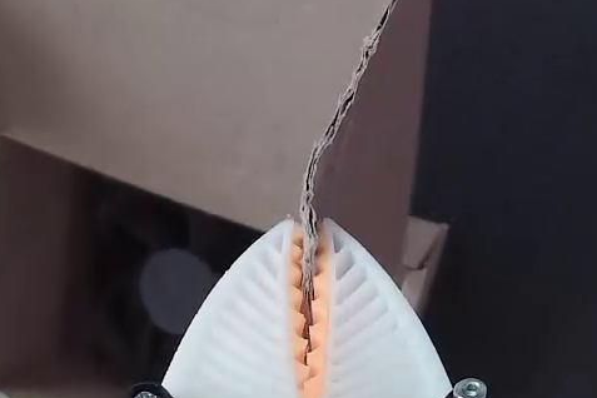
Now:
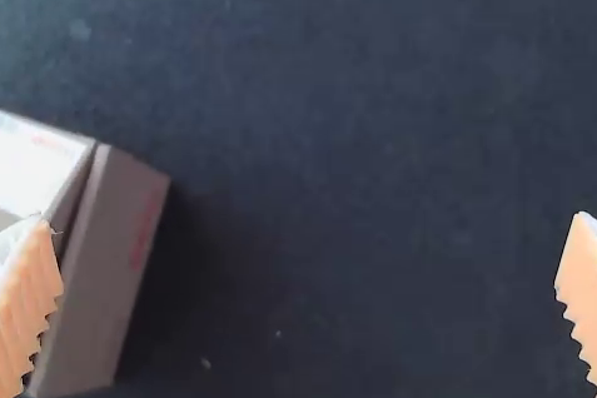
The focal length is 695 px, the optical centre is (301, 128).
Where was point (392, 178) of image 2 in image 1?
out of view
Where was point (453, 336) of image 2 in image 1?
out of view
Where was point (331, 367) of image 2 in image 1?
out of view
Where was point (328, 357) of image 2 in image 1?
out of view
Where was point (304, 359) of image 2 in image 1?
out of view
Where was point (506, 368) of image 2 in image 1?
out of view
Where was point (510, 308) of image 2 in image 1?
out of view
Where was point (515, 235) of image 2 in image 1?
out of view
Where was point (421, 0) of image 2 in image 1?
out of view
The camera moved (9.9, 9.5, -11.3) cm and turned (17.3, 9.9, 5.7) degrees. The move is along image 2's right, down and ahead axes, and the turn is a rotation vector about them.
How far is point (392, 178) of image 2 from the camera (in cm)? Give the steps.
Match in image 1: out of view, so can't triangulate
Estimated depth ≈ 36.6 cm
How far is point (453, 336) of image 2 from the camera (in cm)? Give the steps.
Match in image 1: out of view, so can't triangulate
Estimated depth ≈ 33.7 cm
